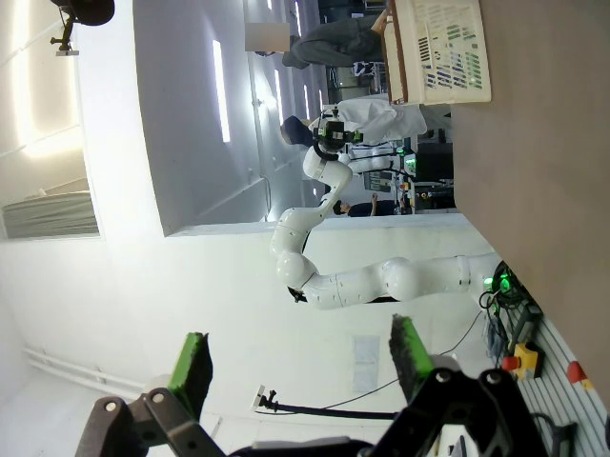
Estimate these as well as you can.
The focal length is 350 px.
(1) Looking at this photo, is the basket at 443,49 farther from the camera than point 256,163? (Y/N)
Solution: N
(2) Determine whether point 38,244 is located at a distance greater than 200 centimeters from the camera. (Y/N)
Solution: Y
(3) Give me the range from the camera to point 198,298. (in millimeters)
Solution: Somewhere near 2357 millimeters.
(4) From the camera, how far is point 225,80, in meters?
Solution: Looks like 3.28 meters.
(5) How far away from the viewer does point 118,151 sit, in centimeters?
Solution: It's roughly 209 centimeters from the lens.
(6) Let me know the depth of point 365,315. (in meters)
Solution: Roughly 2.19 meters.
